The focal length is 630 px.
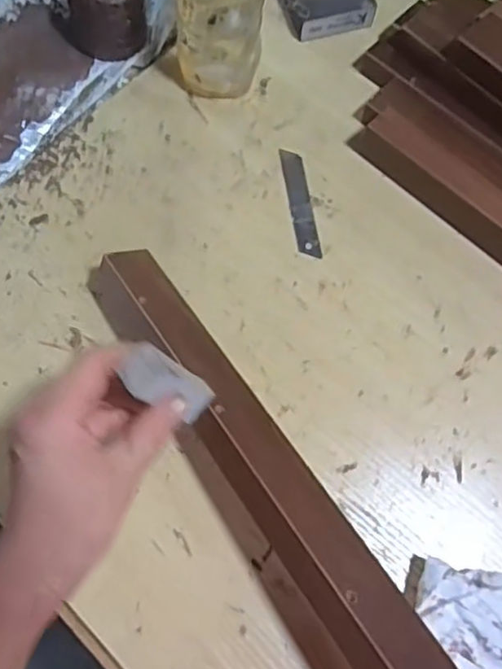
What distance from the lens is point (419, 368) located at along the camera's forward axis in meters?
0.470

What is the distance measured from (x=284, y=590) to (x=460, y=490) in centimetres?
13.8

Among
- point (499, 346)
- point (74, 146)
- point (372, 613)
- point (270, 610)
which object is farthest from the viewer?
point (74, 146)

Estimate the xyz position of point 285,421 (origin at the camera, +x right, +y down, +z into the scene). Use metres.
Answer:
(0.024, 0.061, 0.452)

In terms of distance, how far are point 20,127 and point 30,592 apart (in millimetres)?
406

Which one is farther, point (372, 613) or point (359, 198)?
point (359, 198)

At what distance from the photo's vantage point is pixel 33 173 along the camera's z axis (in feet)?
1.697

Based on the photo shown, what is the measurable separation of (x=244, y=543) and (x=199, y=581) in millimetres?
38

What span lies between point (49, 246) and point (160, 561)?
0.254 m

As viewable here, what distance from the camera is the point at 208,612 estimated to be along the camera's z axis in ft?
1.353

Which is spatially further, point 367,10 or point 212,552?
point 367,10

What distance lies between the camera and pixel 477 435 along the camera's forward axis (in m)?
0.453

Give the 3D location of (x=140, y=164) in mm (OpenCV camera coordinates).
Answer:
(-93, -142, 524)

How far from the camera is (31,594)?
11.83 inches

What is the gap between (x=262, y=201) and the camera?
1.683ft

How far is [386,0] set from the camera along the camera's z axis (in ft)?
1.867

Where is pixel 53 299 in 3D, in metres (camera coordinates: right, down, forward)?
(-0.152, -0.027, 0.481)

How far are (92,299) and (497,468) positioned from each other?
31.8cm

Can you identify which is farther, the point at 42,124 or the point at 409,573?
the point at 42,124

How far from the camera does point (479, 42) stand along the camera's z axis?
1.552 ft

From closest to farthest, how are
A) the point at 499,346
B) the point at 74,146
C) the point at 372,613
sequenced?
the point at 372,613, the point at 499,346, the point at 74,146

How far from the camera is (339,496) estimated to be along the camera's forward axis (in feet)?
1.431
